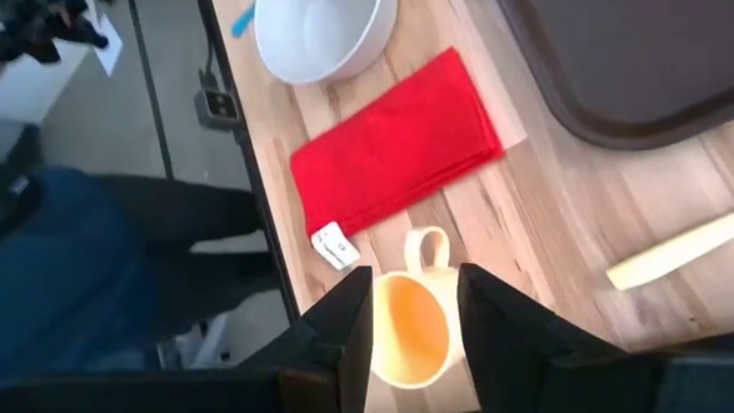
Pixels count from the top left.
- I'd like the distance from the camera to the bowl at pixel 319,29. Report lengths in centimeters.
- The bowl at pixel 319,29 sits about 47.0 cm away.
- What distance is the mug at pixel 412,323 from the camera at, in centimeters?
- Roughly 31.9 cm.
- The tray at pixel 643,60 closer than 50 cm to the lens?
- yes
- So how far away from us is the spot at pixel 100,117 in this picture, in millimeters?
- It's about 2827 mm away.
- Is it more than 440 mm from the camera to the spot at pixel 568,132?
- no
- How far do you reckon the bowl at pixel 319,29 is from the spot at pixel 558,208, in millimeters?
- roughly 328 mm
